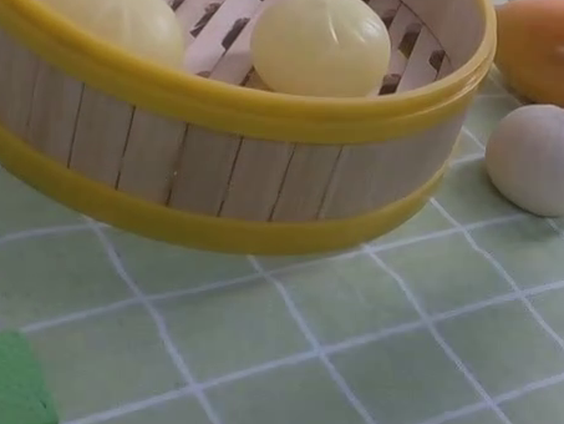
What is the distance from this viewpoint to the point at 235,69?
0.448 meters

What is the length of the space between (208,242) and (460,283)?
3.89 inches

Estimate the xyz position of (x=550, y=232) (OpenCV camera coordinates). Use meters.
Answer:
(0.114, 0.009, 0.470)

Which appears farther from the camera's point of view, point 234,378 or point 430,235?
point 430,235

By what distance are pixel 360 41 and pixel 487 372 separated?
0.449 feet

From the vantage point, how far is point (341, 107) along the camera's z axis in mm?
378

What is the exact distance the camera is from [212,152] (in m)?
0.379

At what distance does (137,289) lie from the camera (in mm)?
380

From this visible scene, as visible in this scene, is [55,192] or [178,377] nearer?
[178,377]

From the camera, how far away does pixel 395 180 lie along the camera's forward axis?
42.1 centimetres

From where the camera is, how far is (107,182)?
39.2 cm

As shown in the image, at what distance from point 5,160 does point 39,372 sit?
12.9 cm

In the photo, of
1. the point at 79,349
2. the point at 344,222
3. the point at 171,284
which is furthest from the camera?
the point at 344,222

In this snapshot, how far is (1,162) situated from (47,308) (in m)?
0.072

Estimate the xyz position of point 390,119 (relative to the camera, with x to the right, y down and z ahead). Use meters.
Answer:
(0.038, -0.033, 0.391)

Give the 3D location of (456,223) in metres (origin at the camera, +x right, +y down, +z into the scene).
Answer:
(0.071, 0.005, 0.456)

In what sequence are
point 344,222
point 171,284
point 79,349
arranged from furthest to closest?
point 344,222
point 171,284
point 79,349

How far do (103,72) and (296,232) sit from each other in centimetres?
9.2

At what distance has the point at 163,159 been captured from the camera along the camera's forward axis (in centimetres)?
38.1

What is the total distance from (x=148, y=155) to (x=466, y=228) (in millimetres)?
143

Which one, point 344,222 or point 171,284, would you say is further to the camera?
point 344,222

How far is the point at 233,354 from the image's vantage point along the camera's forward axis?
0.368 meters

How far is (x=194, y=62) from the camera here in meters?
0.444
